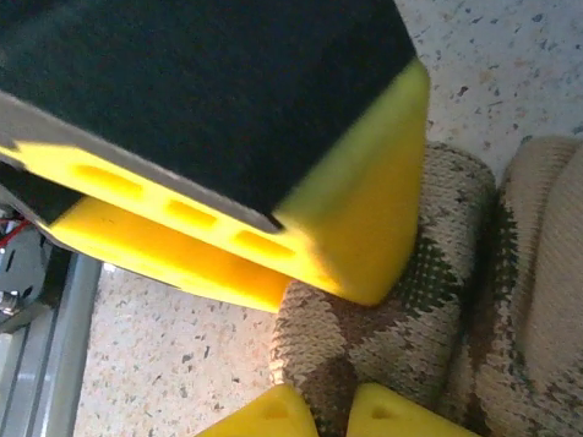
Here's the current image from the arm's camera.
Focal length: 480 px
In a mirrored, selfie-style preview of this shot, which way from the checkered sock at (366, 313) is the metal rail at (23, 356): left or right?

Right

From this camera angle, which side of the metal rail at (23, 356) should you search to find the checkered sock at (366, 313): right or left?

Right

